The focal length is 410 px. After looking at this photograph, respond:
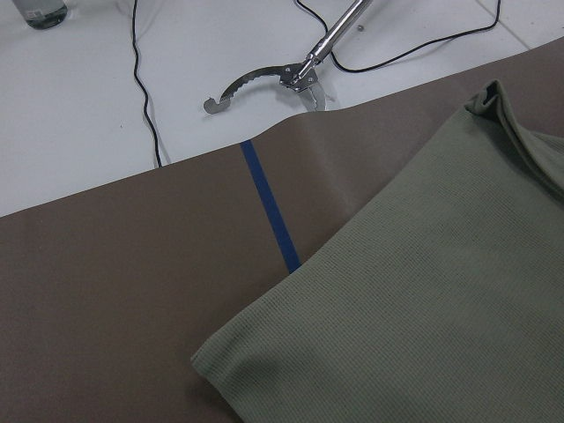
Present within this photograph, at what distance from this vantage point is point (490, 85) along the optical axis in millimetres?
325

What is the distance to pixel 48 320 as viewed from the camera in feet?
0.955

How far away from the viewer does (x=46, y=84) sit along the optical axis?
591 millimetres

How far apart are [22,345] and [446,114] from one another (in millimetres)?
377

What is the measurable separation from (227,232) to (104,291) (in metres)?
0.099

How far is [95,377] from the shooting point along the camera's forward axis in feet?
0.876

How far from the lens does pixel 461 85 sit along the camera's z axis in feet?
1.224

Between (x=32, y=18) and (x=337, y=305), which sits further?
(x=32, y=18)

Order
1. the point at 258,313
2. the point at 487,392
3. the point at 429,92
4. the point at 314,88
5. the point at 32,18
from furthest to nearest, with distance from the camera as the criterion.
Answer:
the point at 32,18
the point at 314,88
the point at 429,92
the point at 258,313
the point at 487,392

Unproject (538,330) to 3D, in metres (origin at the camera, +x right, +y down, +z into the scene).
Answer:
(0.160, 0.073, 0.255)

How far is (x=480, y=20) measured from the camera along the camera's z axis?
583mm

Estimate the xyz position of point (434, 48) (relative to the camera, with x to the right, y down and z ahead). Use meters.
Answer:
(0.208, -0.226, 0.561)

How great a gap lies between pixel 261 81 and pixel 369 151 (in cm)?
26.3

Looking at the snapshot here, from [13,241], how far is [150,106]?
27.8 cm

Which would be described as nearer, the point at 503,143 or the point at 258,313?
the point at 258,313

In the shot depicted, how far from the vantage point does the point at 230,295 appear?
288mm

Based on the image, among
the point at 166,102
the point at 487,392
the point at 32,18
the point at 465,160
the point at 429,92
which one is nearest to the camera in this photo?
the point at 487,392

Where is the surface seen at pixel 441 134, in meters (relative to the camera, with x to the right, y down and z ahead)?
(0.133, -0.067, 0.343)

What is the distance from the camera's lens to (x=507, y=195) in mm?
309

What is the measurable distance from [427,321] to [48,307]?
266 millimetres

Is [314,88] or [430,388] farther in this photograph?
[314,88]

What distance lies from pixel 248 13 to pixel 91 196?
0.433 metres

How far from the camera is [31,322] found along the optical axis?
291 millimetres
